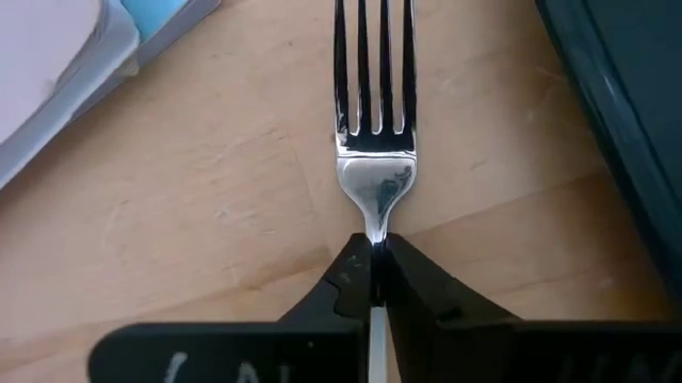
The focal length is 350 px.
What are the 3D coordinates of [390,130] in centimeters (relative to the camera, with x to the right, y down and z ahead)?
(1.5, -2.0, 10.9)

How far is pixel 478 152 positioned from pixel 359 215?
0.144ft

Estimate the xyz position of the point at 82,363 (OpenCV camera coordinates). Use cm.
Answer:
(-9.0, 5.8, 11.7)

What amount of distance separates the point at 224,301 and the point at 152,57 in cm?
8.6

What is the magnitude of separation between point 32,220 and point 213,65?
85mm

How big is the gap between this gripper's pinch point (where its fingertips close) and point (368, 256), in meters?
0.023

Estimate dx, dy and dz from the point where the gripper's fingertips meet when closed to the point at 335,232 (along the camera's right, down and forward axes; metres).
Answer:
(-0.013, -0.007, 0.004)

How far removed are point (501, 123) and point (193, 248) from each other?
110mm

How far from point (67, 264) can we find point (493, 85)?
6.22 inches

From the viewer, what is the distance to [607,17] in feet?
0.361

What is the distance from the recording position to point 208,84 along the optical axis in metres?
0.119

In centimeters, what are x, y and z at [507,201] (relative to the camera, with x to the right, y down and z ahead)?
(5.2, 0.2, 11.0)

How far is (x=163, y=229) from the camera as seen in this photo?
0.386 feet

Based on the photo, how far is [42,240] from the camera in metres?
0.121

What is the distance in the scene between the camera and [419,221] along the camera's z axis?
0.367 ft

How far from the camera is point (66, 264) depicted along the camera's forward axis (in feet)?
0.392

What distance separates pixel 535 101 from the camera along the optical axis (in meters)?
0.111

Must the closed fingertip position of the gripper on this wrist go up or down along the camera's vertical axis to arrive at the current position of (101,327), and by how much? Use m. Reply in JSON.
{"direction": "down", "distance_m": 0.027}

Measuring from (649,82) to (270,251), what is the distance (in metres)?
0.133

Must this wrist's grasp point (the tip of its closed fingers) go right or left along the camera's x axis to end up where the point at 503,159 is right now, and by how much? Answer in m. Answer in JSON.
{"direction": "right", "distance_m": 0.041}

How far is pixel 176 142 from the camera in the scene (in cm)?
11.9

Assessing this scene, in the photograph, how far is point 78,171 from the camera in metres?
0.121
